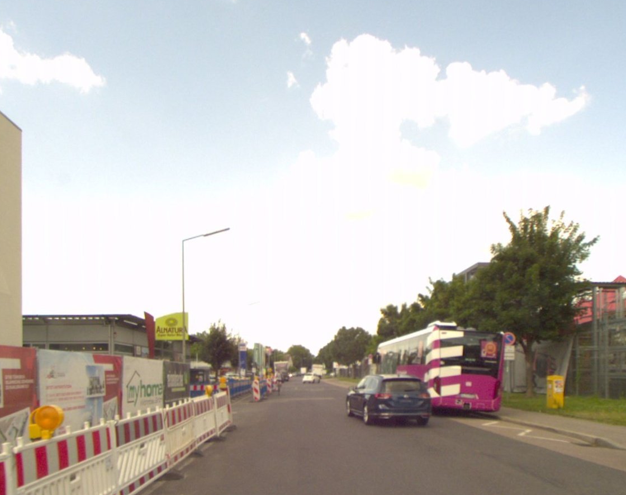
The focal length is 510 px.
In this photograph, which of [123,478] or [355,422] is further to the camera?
[355,422]

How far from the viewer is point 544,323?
2632 centimetres

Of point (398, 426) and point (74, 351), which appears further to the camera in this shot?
point (74, 351)

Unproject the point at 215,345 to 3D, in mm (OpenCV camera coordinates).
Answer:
(-9551, 9469, 48718)

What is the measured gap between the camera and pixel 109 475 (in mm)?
5232

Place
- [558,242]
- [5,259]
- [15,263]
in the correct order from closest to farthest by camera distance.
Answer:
[5,259], [15,263], [558,242]

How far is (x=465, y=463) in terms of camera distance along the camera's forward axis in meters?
8.39

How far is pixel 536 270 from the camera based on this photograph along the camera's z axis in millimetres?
24192

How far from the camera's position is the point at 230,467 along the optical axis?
8.55m

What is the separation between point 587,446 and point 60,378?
1170cm

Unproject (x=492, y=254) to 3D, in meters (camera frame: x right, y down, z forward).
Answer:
(9.14, 0.51, 26.79)

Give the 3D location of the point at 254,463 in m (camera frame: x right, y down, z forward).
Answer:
(-1.10, 3.95, 8.75)

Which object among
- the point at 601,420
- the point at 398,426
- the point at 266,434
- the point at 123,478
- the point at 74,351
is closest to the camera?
the point at 123,478

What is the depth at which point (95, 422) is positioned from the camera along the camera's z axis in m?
8.92

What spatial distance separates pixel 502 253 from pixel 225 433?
18697mm

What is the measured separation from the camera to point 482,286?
27.2 metres

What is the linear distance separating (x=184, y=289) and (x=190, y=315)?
5.61 m

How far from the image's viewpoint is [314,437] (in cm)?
1199

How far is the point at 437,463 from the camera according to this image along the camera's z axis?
837 cm

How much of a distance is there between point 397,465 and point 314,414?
1057 centimetres

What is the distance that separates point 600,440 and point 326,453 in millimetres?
7005

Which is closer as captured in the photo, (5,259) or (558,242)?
(5,259)

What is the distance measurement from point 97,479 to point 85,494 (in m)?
0.38
